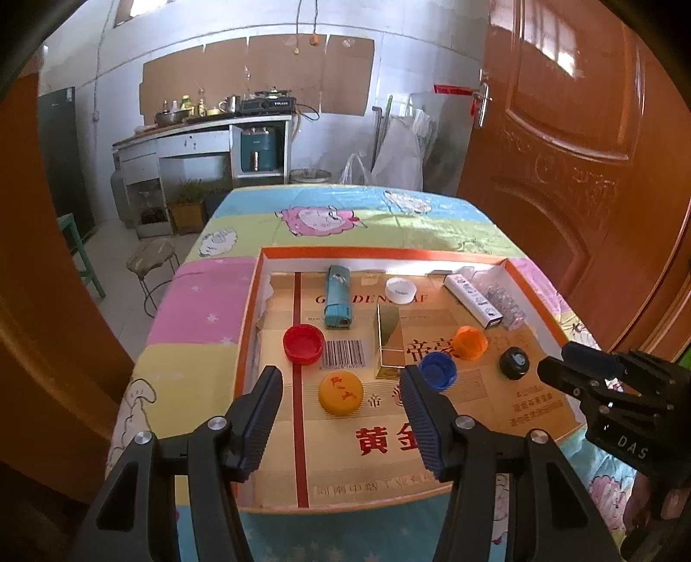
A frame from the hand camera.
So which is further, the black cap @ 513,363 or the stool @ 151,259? the stool
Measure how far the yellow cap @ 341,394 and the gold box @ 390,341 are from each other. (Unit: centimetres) 5.4 cm
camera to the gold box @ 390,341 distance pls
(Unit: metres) 0.190 m
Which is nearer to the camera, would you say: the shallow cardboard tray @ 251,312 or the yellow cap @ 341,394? the yellow cap
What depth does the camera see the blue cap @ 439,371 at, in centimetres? 18.6 cm
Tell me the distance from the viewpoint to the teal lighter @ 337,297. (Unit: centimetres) 23.1 cm
